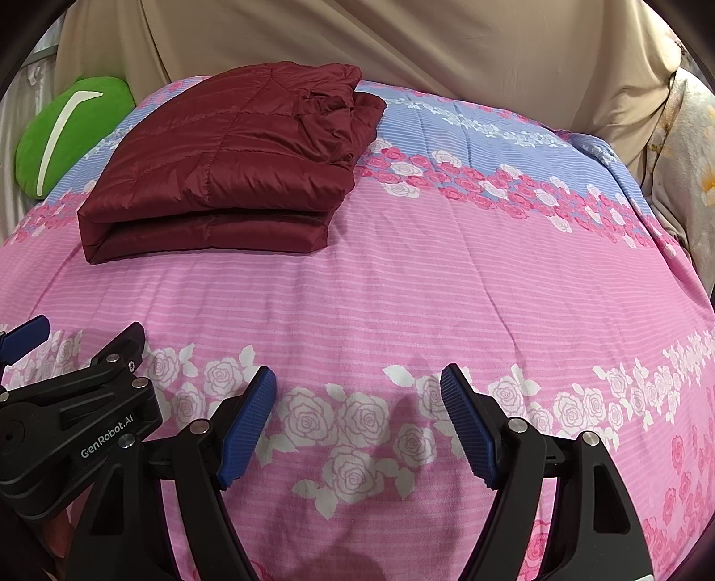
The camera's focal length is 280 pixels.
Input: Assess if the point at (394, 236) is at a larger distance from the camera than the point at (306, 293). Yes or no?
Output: yes
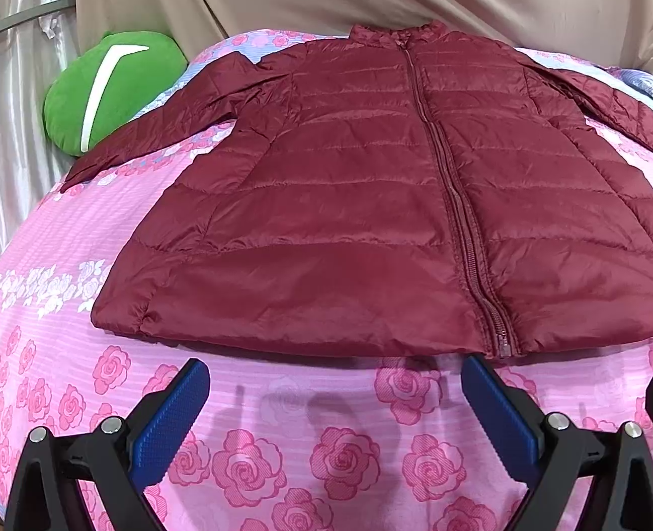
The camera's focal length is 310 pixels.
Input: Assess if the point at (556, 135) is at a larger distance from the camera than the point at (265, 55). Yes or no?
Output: no
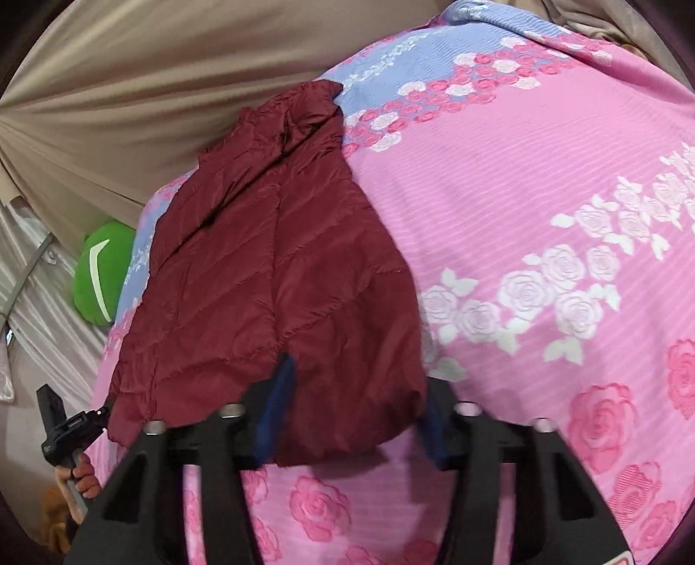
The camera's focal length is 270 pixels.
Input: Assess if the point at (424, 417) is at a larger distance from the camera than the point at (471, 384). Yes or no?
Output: no
